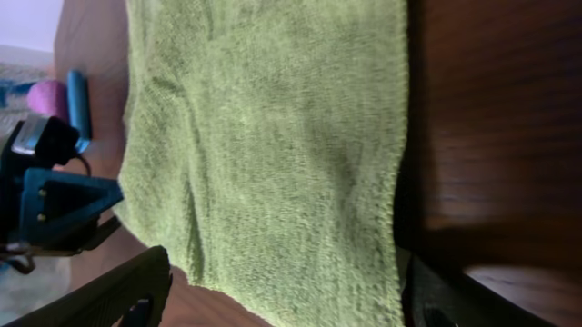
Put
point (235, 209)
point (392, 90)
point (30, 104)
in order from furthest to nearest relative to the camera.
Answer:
point (30, 104) > point (235, 209) > point (392, 90)

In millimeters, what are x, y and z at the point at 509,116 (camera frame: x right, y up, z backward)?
(56, 12, -74)

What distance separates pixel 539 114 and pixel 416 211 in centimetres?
4.1

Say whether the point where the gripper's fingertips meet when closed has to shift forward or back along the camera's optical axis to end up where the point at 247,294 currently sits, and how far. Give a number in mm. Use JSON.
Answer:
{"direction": "forward", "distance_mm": 48}

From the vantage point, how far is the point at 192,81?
0.629 ft

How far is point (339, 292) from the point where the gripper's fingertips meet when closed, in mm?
22

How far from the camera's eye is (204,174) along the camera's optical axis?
0.596 feet

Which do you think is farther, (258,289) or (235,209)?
(235,209)

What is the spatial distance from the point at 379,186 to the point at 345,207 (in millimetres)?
16

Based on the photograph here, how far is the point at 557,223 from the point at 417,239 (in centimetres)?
3.5

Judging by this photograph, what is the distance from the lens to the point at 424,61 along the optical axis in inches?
3.48

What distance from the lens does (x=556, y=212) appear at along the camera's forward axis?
69 millimetres

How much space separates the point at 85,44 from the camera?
1.563 feet

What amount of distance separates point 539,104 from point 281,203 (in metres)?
0.094

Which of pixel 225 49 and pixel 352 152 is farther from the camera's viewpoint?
pixel 225 49

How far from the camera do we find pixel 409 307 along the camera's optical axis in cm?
9.6

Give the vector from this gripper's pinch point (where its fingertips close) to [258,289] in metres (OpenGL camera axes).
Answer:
(-0.014, -0.025, -0.043)

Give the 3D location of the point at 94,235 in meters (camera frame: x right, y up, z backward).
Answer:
(-0.188, -0.071, -0.283)

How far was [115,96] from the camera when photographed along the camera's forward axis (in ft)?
1.172

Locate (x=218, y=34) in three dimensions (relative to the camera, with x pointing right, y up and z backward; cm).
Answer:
(-3.9, 7.3, -16.6)

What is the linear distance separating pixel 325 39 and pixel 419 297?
9.4 cm

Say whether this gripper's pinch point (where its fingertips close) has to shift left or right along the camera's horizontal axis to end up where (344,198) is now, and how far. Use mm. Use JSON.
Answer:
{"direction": "right", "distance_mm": 20}

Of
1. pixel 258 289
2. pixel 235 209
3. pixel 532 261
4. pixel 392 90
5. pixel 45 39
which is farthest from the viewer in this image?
pixel 45 39

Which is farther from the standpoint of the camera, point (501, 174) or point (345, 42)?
point (345, 42)

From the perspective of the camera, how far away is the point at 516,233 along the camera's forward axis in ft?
0.245

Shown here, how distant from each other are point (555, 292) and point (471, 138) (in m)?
0.041

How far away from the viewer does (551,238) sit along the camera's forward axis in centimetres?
7.0
